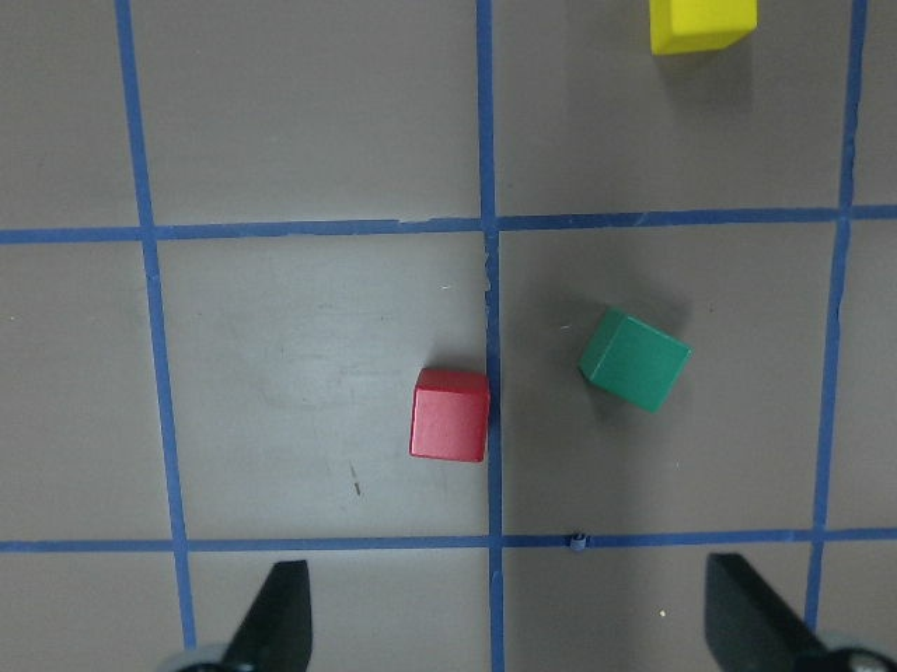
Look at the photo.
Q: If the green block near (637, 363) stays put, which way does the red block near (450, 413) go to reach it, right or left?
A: right
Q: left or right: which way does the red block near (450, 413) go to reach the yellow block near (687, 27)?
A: right
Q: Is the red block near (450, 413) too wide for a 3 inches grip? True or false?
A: false
